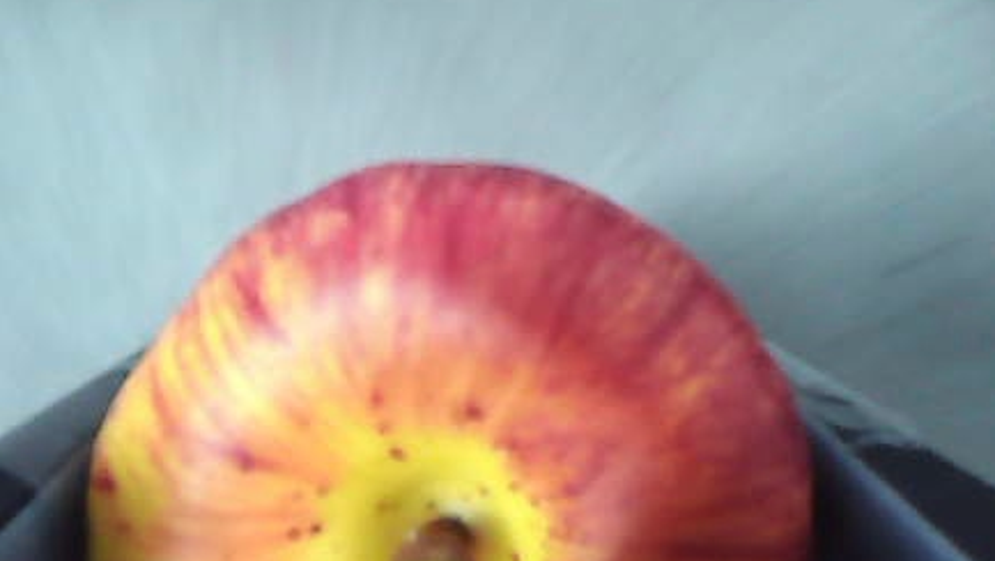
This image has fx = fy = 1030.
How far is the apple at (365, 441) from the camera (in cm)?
9.0
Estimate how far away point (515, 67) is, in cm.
22.2
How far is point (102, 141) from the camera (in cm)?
22.0
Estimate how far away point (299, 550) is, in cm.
8.4
